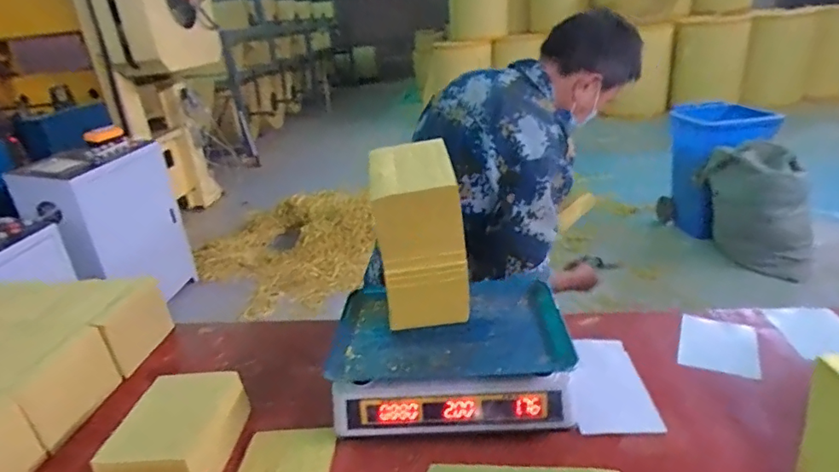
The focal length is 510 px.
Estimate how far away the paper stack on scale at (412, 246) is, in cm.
76.4
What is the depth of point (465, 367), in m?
0.736
